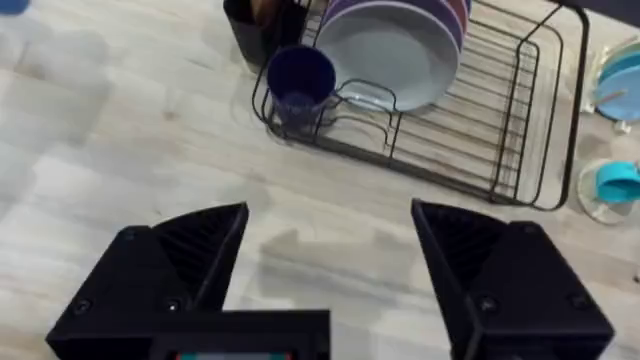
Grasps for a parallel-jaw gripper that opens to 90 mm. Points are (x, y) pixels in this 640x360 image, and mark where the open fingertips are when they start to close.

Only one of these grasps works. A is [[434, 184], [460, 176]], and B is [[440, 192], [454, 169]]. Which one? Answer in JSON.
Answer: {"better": "B", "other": "slips"}

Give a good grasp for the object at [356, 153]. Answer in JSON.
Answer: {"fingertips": [[421, 154], [448, 199]]}

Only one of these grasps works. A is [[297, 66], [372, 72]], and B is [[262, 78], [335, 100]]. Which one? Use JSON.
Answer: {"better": "B", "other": "finger_hits_object"}

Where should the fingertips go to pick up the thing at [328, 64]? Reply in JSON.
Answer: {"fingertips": [[260, 83], [335, 100]]}

